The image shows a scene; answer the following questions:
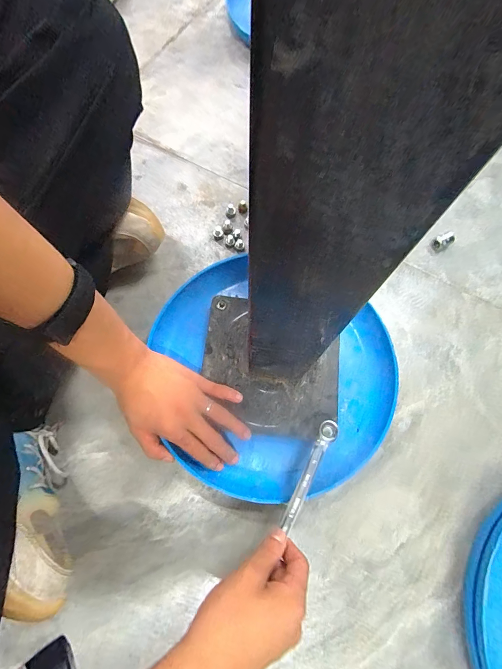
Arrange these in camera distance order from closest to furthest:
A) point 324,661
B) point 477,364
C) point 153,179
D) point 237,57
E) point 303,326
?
point 303,326 → point 324,661 → point 477,364 → point 153,179 → point 237,57

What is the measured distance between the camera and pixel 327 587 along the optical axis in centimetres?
33.3

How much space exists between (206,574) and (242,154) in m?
0.570

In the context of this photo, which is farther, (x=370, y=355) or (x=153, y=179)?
(x=153, y=179)

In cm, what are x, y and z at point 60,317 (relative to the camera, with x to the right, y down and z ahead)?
(-14.7, -1.3, 24.5)

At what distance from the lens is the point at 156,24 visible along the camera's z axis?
0.622 metres

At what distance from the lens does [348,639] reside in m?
0.319

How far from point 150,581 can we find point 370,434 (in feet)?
0.931

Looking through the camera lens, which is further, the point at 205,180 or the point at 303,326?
the point at 205,180

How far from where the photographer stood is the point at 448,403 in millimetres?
400

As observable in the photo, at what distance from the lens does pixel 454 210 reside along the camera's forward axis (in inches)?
19.46

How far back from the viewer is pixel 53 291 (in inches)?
9.00

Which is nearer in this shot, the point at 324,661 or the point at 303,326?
the point at 303,326

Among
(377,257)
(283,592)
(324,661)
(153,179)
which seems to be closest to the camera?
(377,257)

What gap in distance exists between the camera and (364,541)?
350mm

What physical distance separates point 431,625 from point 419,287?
39.0 cm

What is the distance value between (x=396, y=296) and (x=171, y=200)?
0.359 meters

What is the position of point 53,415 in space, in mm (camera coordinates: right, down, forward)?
(-226, 93, 363)

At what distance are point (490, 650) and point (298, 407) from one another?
0.287 meters

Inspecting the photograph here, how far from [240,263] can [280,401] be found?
0.607 ft

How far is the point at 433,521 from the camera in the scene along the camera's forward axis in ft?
1.175

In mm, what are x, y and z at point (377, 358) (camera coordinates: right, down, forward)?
(157, 30, 394)

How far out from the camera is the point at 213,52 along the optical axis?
1.943ft
